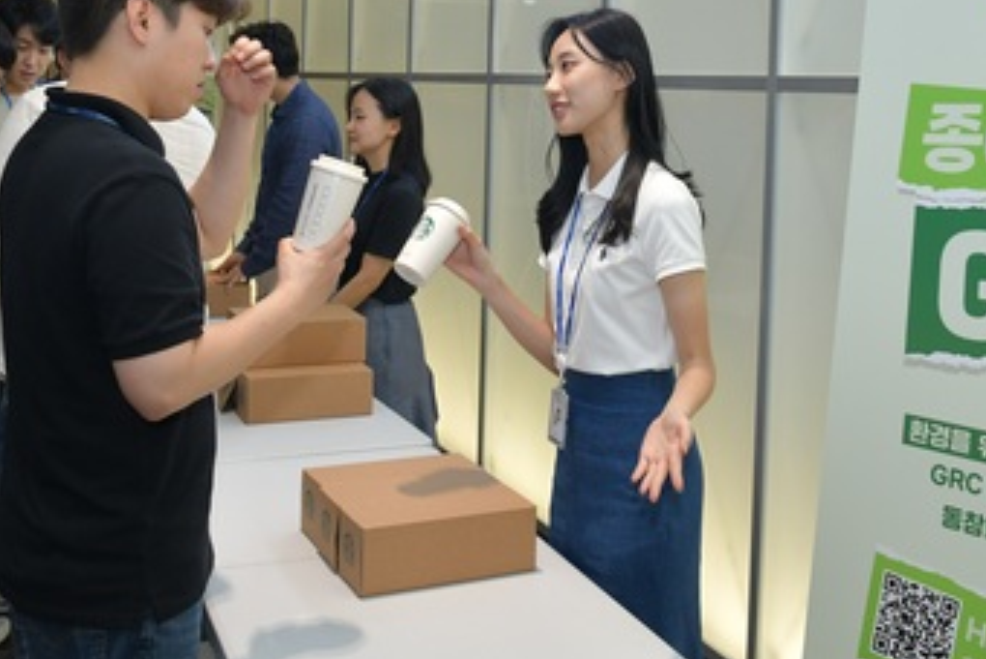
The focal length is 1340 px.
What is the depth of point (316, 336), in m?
3.260
